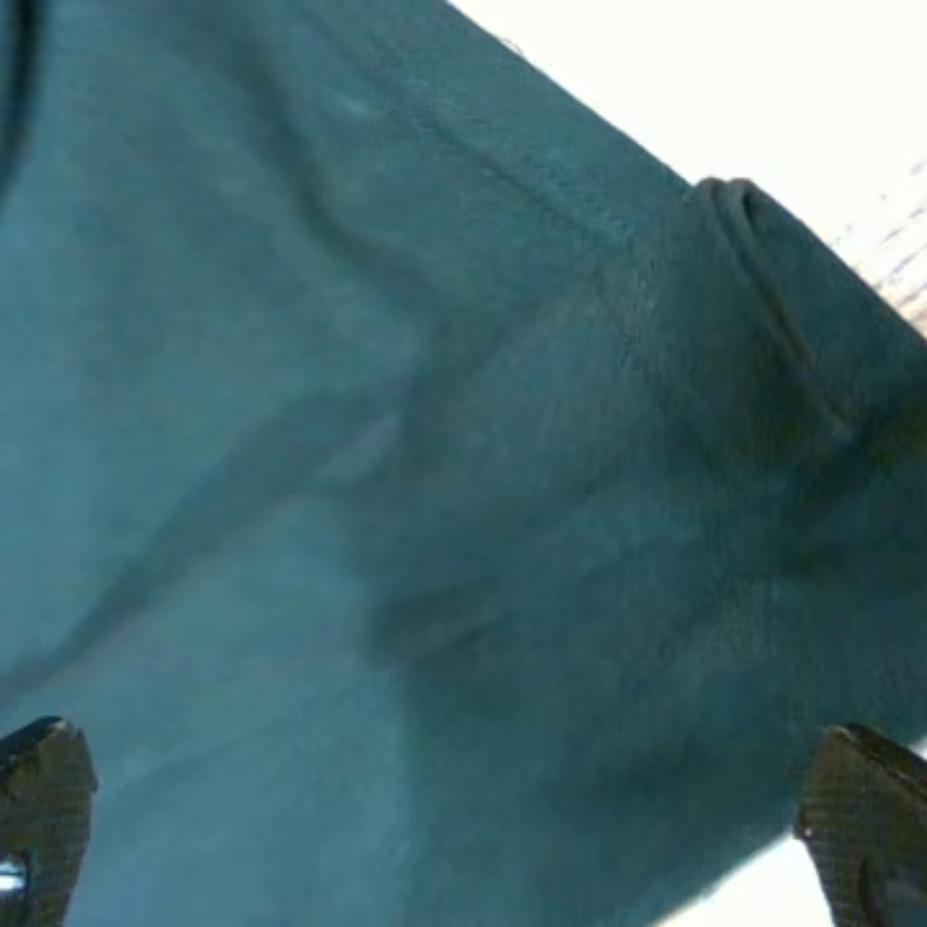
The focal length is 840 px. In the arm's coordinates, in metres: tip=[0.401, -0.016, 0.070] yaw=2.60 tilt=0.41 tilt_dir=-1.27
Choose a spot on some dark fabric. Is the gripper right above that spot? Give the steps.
Dark fabric: at (336, 441)
Spot straight below the gripper: (566, 574)
Gap right in the image ≈ -0.051 m
Gap up in the image ≈ 0.024 m
Image right, in the arm's axes = (cos(yaw), sin(yaw)) = (cos(2.60), sin(2.60)) = (-0.857, 0.516)
Image up, in the arm's axes = (-sin(yaw), cos(yaw)) = (-0.516, -0.857)
Move = gap right × image right + gap up × image up = -0.051 × (-0.857, 0.516) + 0.024 × (-0.516, -0.857) = (0.031, -0.047) m
Goal = tip + move = (0.401, -0.016) + (0.031, -0.047) = (0.432, -0.063) m
Length of the move = √(0.031² + (-0.047)²) = 0.056 m
Lined up (within 0.02 m)? 0.056 ≥ 0.02, so no
